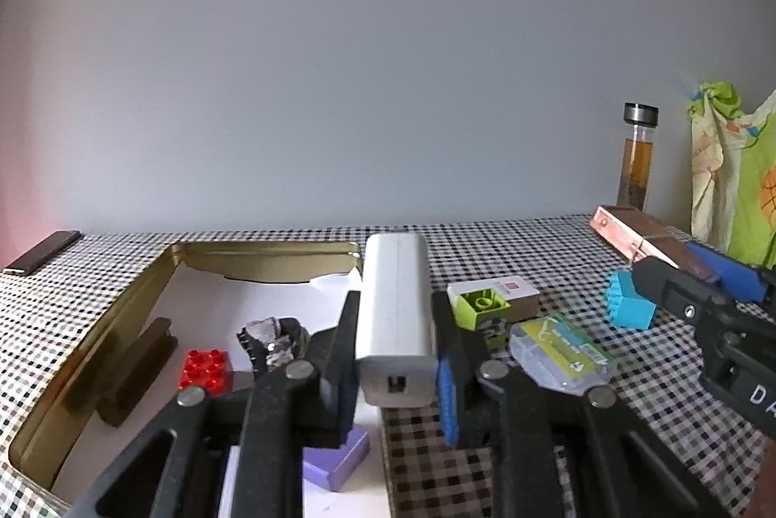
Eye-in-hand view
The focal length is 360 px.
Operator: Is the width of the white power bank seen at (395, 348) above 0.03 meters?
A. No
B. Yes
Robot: A.
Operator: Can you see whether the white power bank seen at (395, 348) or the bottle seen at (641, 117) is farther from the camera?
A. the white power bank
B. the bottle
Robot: B.
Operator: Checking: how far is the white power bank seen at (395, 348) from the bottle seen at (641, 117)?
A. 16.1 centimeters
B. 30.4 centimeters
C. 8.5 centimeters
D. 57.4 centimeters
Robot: D.
